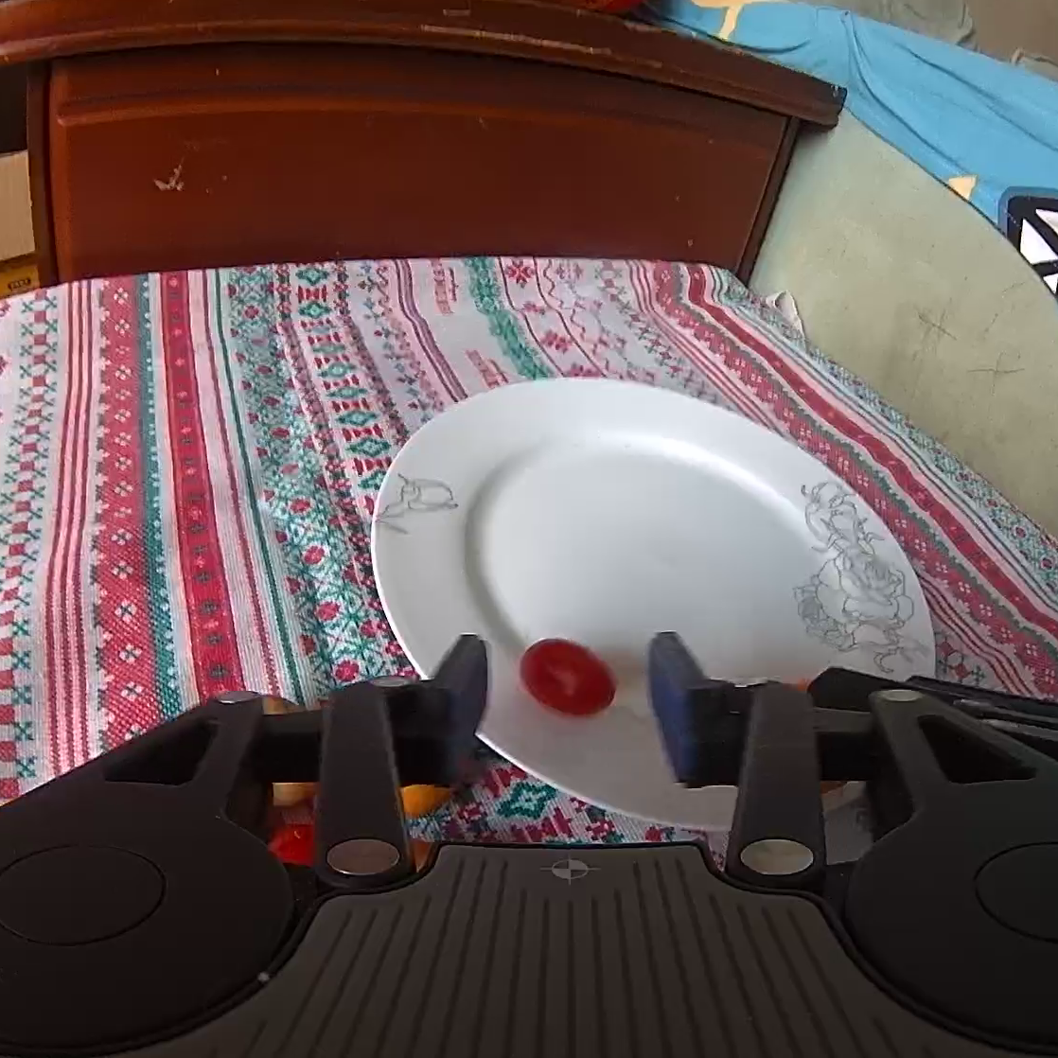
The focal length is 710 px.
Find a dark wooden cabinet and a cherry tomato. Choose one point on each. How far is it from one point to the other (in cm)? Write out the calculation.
Dark wooden cabinet: pixel (401, 149), depth ≈ 31.9 cm
Cherry tomato: pixel (568, 677), depth ≈ 18.7 cm
Gap across the image ≈ 23.6 cm
Depth gap = 31.9 - 18.7 = 13.2 cm
Straight-line distance = sqrt(gap across the image^2 + depth gap^2) = sqrt(23.6^2 + 13.2^2) = 27.0 cm
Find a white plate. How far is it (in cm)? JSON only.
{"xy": [637, 433], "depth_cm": 30.2}
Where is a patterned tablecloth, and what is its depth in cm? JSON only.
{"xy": [96, 472], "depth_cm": 22.0}
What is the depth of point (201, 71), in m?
0.245
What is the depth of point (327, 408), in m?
0.271
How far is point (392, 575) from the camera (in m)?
0.203
